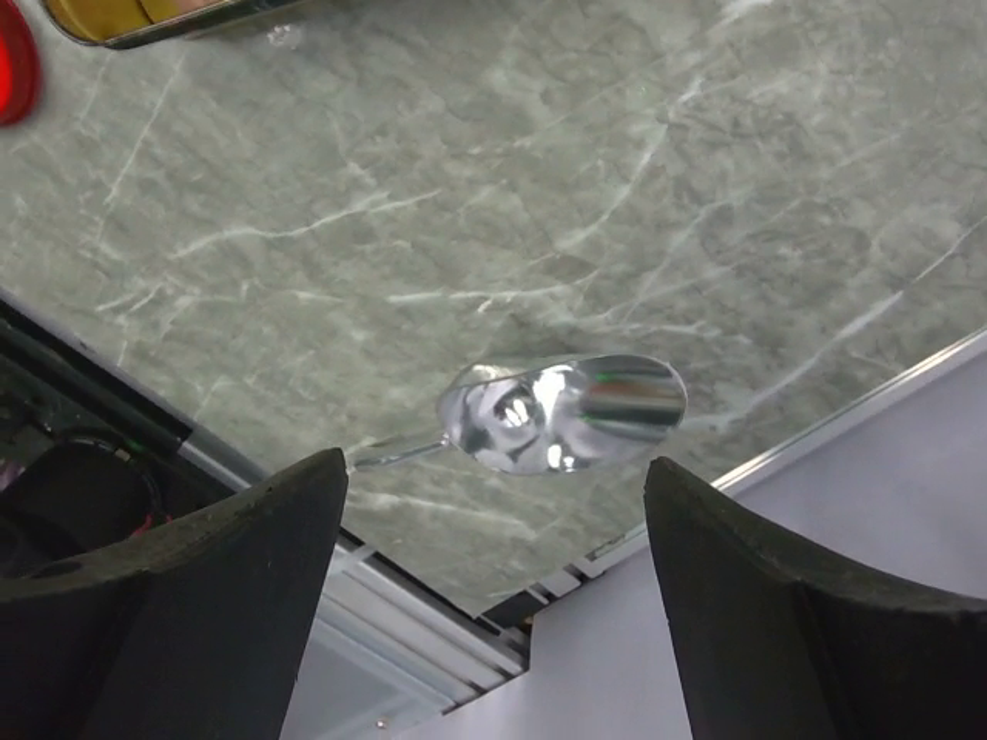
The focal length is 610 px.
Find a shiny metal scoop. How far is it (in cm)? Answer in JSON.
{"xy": [574, 412], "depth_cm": 24.2}
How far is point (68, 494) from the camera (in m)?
0.299
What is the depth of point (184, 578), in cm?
7.3
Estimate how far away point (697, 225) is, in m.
0.254
